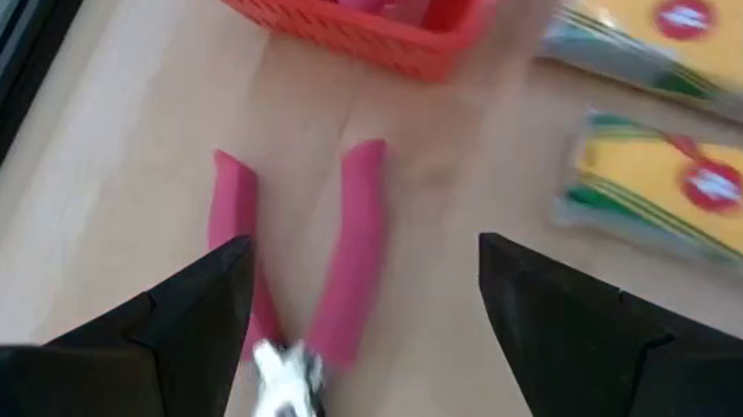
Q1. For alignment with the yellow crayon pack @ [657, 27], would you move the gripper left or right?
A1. right

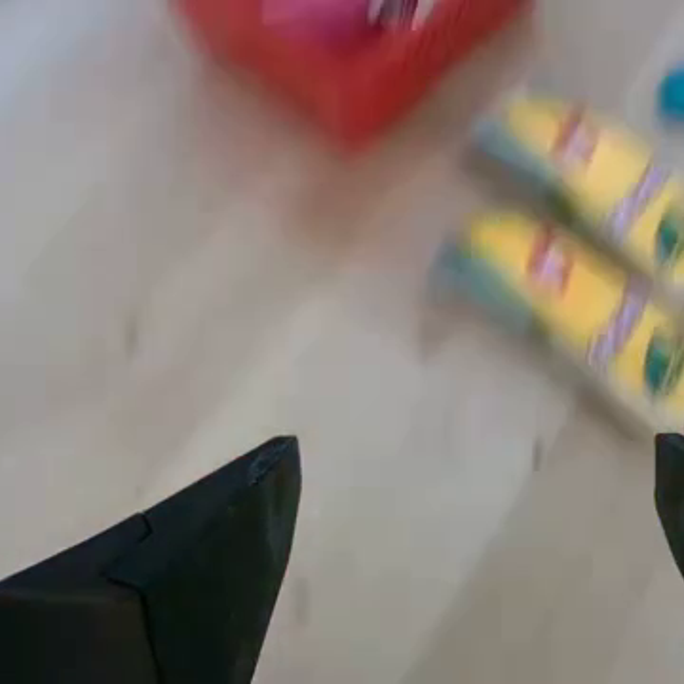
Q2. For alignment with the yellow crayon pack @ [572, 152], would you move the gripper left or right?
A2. right

